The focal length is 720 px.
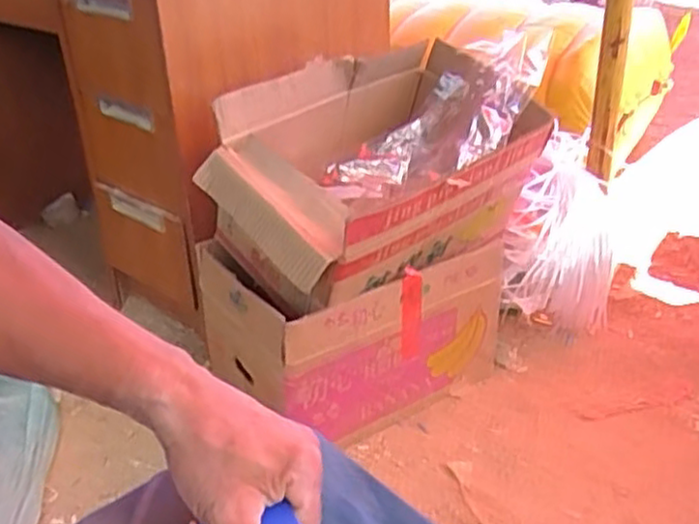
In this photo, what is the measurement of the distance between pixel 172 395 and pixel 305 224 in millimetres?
571

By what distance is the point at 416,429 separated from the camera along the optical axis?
1.143 m

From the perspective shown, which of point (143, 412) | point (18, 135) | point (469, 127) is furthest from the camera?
point (18, 135)

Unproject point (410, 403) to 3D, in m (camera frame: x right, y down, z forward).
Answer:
(0.096, 0.224, 1.147)

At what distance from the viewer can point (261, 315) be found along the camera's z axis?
42.14 inches

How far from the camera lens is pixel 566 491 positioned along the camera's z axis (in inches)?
40.45

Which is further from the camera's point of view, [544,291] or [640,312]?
[640,312]

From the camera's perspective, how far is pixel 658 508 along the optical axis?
1.001m

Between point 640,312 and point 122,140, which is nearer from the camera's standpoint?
point 122,140

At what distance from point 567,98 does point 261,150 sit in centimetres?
77.2

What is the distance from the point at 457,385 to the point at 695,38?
196.3 cm

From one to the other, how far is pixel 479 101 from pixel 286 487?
85.0 centimetres

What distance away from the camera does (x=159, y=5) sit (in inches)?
38.32

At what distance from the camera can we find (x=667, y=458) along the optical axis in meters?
1.078

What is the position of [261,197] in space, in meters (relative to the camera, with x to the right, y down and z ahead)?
(-0.118, -0.086, 0.968)

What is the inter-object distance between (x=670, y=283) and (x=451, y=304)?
604 mm

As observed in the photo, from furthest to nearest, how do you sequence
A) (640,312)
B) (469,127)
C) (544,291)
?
(640,312) > (544,291) > (469,127)

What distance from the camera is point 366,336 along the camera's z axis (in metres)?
1.045

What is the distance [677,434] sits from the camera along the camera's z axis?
1118 mm

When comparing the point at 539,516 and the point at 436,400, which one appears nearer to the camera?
the point at 539,516

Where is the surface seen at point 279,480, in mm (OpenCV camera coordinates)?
(-39, 121, 400)

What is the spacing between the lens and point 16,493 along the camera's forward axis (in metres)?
1.056

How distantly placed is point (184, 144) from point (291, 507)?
77.0 centimetres
